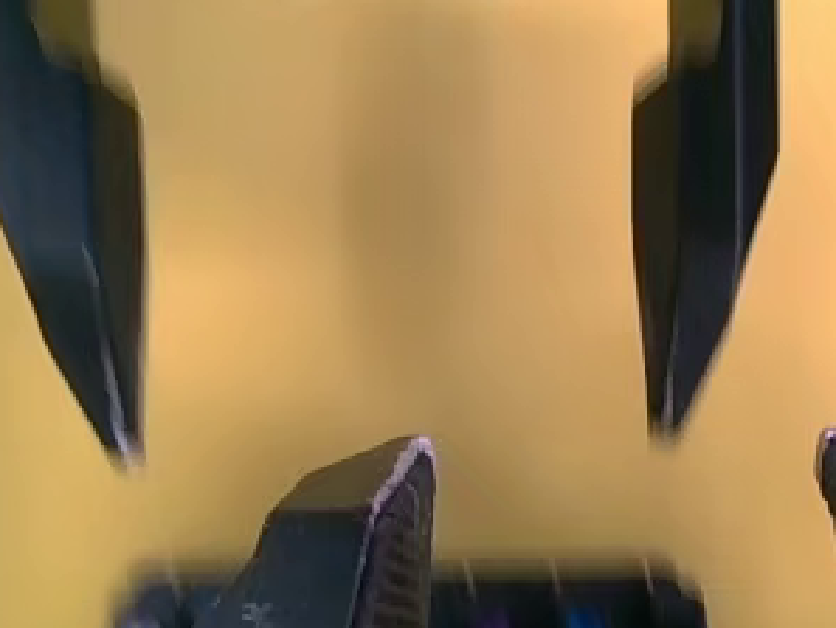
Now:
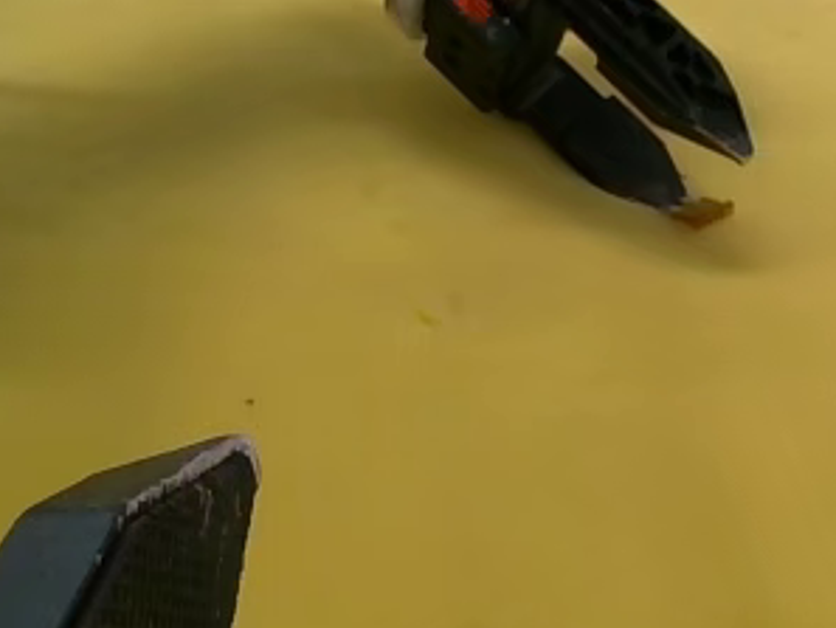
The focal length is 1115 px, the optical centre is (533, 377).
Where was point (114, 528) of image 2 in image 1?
on the gripper
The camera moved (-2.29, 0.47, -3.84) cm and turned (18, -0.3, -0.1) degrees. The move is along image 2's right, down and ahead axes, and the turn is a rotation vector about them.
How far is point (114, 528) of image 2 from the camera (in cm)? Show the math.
Same point in image 1: it moves with the camera, so can't triangulate
Estimated depth ≈ 7.2 cm
